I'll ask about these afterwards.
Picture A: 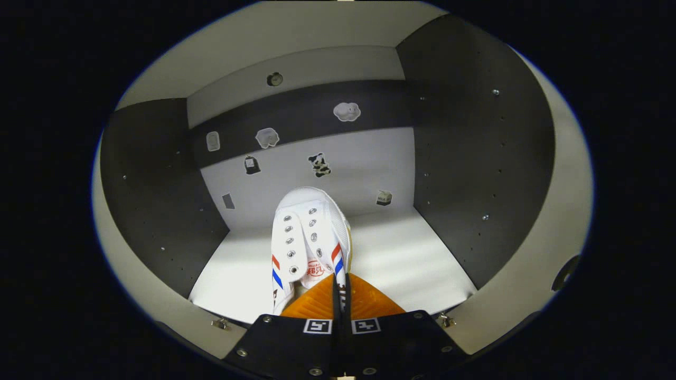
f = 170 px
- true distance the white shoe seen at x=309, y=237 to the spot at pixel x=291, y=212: 37 millimeters
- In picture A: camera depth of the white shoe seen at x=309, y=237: 150 millimeters
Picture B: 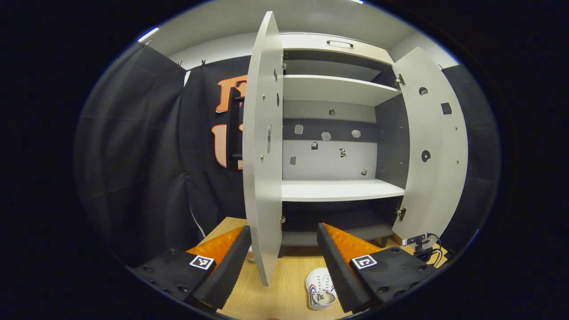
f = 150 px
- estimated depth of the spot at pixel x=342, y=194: 419 millimeters
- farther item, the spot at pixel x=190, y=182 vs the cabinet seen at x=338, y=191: The spot at pixel x=190, y=182
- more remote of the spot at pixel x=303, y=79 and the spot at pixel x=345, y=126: The spot at pixel x=345, y=126
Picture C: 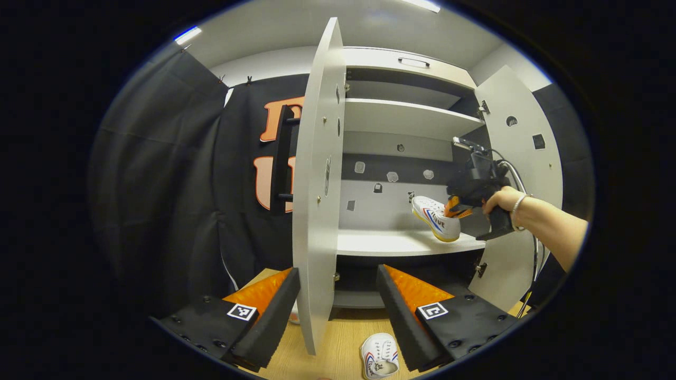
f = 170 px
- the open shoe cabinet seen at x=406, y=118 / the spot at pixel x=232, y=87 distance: 1220 millimeters
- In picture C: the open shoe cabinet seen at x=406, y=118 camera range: 474 millimeters
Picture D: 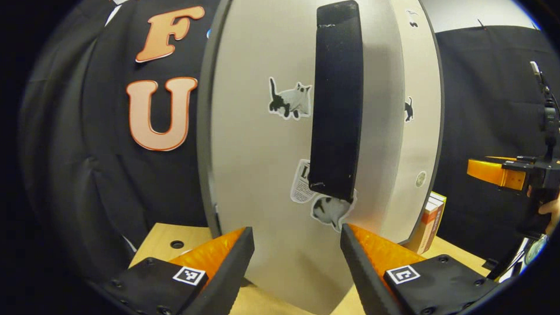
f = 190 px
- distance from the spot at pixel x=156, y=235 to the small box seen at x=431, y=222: 956 millimeters
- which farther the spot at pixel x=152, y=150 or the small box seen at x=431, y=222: The spot at pixel x=152, y=150
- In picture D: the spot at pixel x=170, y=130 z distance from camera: 591 millimeters
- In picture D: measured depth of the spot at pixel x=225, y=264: 92 millimeters
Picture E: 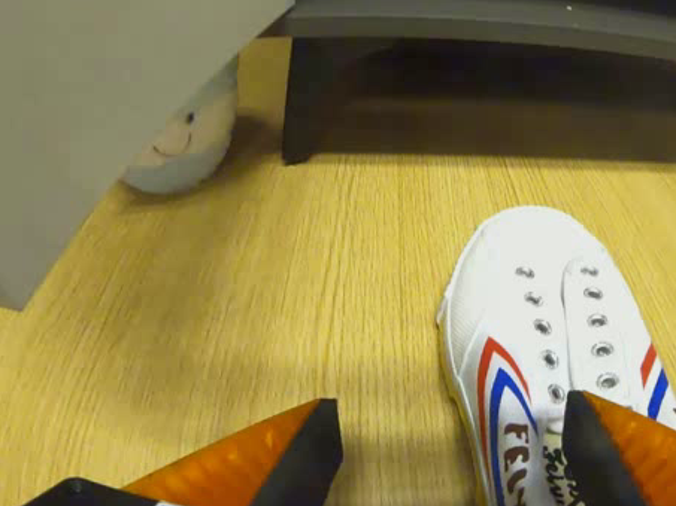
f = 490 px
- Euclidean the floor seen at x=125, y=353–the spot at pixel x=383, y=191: 210 millimeters
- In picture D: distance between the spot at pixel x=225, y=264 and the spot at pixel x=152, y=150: 684 millimeters
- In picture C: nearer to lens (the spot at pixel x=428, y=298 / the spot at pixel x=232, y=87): The spot at pixel x=428, y=298
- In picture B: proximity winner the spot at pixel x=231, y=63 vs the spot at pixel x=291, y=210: The spot at pixel x=291, y=210
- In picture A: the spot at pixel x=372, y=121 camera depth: 303 millimeters
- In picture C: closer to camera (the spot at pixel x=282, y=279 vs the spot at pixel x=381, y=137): The spot at pixel x=282, y=279
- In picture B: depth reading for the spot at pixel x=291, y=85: 464 millimeters
